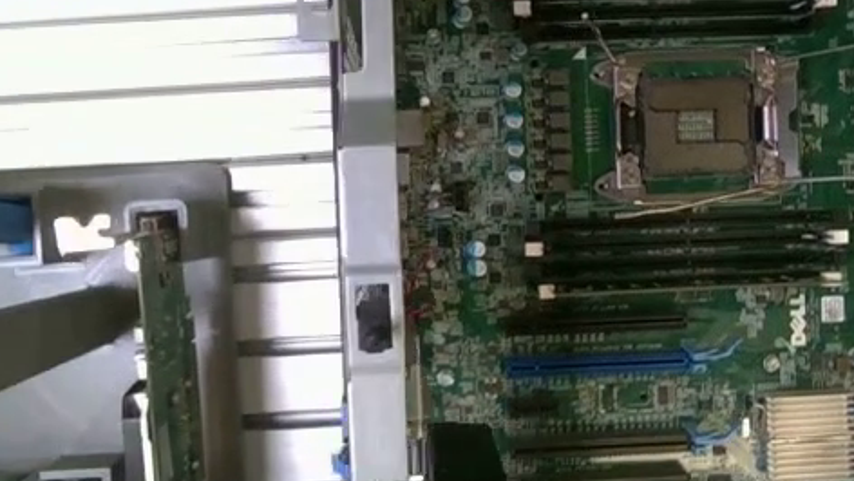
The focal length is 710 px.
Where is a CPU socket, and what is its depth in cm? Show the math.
Pixel: (701, 114)
Edges: (614, 126), (789, 120)
Apparent size = √((789 − 614)² + (126 − 120)²) = 175 px
True size ≈ 8.4 cm
Distance = focal length × true size / apparent size = 710 × 8.4 / 175 = 34.1 cm
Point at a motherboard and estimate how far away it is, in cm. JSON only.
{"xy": [688, 178], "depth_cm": 35.2}
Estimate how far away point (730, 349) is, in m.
0.35
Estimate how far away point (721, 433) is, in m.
0.35
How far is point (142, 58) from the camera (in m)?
0.38
